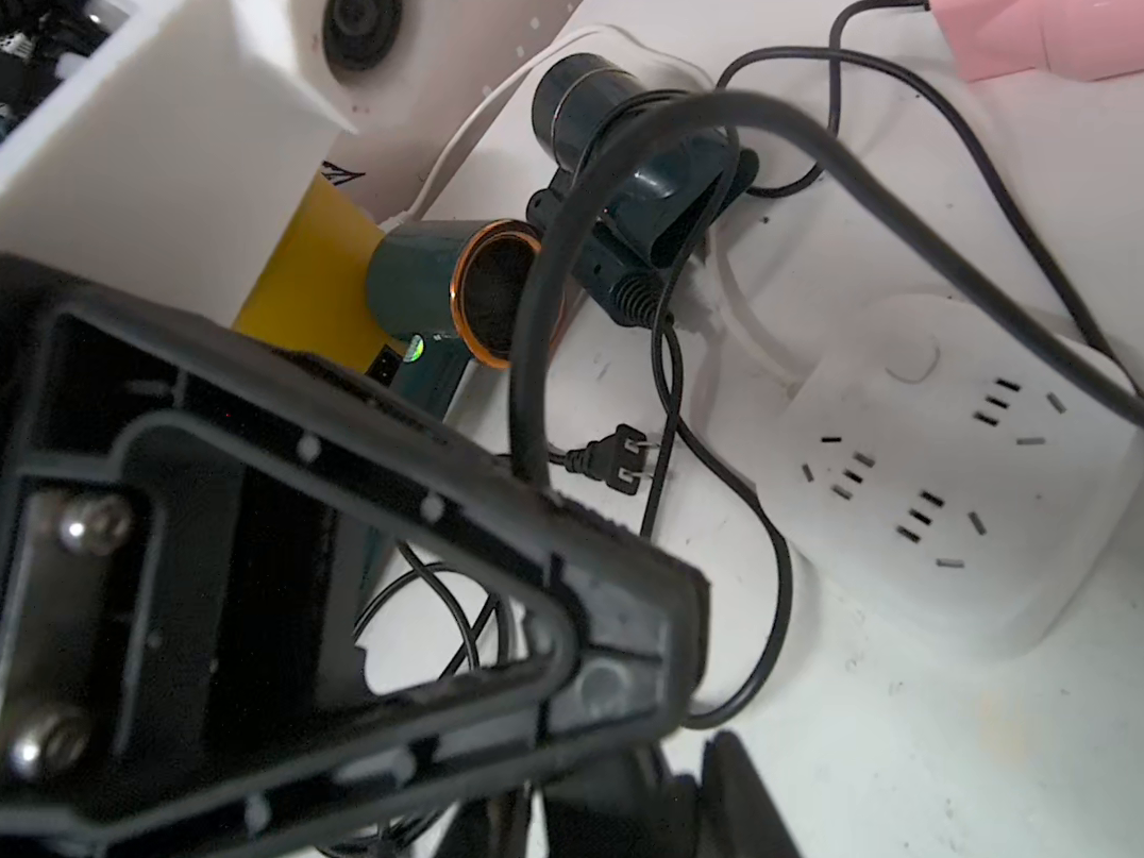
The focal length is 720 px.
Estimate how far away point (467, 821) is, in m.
0.077
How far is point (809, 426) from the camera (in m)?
0.256
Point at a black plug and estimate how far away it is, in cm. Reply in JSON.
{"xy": [613, 458], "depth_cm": 32.0}
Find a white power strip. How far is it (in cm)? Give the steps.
Position in the image: (947, 481)
Edges: (864, 597), (1030, 356)
Size in pixels = √((1030 − 864)² + (597 − 356)²) = 293 px
True size ≈ 8.7 cm
Depth = focal length × true size / size in pixels = 720 × 8.7 / 293 = 21.4 cm
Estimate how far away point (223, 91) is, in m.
0.110
